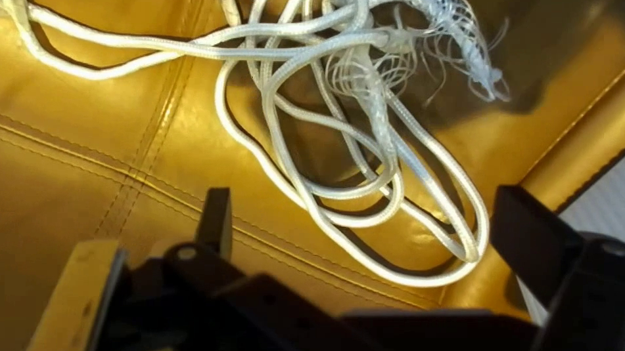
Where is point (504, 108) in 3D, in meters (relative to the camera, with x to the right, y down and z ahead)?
(0.103, -0.036, 0.267)

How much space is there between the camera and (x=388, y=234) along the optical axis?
303mm

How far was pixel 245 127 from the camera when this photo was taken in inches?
11.23

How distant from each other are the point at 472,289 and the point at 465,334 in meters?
0.246

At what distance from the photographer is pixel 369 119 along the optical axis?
27.3cm

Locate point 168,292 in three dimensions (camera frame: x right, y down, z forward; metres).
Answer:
(-0.032, 0.026, 0.105)

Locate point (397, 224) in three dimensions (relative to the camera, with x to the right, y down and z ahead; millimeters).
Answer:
(52, 30, 300)

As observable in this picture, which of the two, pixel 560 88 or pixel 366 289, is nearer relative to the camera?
pixel 560 88

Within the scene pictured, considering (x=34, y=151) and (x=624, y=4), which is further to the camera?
(x=34, y=151)

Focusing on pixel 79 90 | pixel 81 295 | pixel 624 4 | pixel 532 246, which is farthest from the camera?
pixel 79 90

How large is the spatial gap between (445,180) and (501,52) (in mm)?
78

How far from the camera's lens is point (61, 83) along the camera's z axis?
276 mm

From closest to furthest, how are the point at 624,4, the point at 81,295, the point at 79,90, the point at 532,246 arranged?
the point at 81,295 < the point at 532,246 < the point at 624,4 < the point at 79,90

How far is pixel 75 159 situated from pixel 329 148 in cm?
15.7

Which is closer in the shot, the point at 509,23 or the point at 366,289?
the point at 509,23

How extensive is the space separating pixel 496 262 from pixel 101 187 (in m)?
0.251

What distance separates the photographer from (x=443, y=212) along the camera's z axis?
290 millimetres

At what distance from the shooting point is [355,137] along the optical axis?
276 millimetres

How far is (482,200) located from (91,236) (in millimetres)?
228

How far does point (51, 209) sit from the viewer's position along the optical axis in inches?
10.66

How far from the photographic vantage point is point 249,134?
28.7 cm

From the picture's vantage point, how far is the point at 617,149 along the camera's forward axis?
271 mm

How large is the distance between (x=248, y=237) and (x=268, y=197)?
29mm
